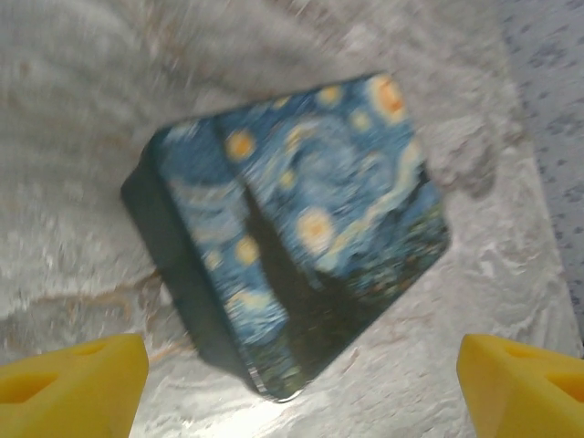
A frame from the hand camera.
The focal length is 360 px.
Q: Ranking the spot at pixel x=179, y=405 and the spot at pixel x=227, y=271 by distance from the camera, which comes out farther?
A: spot at pixel x=179, y=405
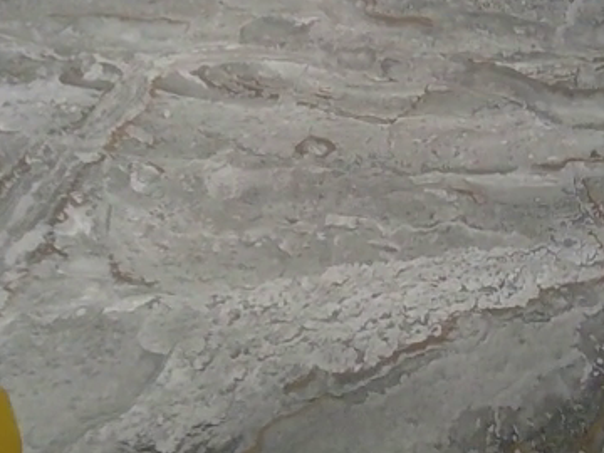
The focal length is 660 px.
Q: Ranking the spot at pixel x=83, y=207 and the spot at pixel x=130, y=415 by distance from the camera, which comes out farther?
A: spot at pixel x=83, y=207
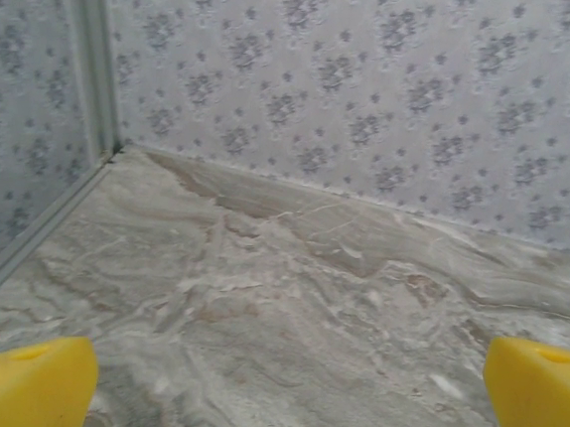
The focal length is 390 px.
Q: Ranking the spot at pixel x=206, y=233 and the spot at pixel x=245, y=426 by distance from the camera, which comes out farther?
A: spot at pixel x=206, y=233
